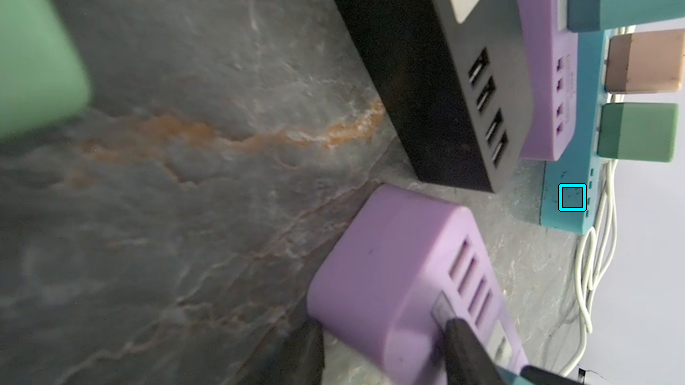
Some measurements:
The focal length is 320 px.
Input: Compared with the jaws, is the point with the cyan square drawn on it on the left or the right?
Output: right
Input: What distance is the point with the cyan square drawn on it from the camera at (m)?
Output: 0.253
